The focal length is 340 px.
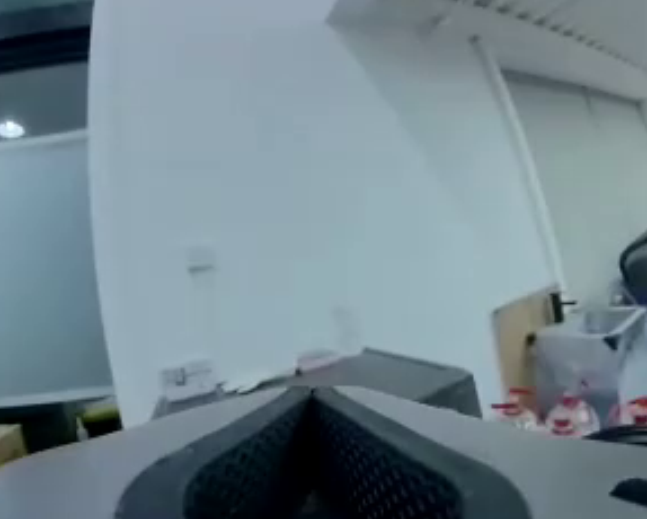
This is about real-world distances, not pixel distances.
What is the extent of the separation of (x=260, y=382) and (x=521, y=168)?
2.044 metres

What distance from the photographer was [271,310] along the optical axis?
129.4 centimetres

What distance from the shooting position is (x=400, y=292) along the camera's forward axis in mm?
1512

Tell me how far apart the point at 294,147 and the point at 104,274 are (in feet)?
2.978

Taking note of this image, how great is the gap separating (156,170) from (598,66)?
422.9cm

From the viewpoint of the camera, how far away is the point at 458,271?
165.6cm

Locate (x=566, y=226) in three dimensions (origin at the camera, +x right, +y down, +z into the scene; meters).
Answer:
(1.831, -0.211, 2.278)

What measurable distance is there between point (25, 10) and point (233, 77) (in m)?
1.356

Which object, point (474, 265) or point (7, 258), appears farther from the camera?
point (474, 265)

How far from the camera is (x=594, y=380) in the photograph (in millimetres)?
1361

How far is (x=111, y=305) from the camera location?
1080 mm

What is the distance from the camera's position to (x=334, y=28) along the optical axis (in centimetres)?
157.3

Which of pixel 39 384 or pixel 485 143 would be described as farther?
pixel 485 143

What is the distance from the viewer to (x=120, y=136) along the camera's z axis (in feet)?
3.750

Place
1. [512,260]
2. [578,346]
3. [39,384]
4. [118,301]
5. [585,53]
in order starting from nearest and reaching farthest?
[118,301] < [39,384] < [578,346] < [512,260] < [585,53]

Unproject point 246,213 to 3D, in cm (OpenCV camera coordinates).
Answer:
(-29.9, -17.9, 130.1)

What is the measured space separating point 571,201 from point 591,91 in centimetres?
177.1

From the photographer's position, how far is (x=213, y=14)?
1.333 metres

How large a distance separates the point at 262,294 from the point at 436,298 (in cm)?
81.8

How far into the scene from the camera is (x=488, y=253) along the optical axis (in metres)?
1.752

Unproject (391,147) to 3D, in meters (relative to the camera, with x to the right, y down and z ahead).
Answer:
(0.335, -0.541, 1.596)

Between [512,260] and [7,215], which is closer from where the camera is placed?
[7,215]

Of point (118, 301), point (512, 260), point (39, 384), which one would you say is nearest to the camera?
point (118, 301)
